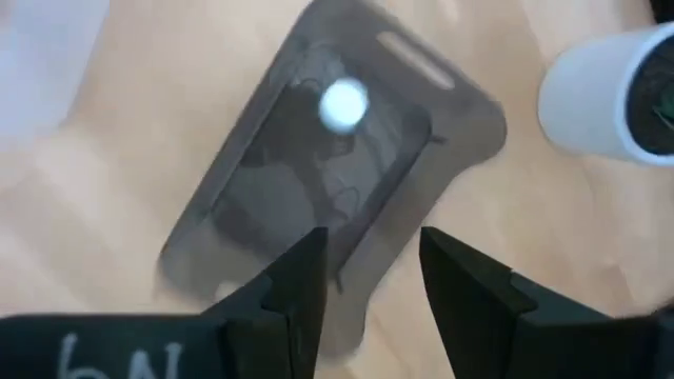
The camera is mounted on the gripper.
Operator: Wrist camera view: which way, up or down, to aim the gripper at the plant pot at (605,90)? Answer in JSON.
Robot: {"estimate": "up"}
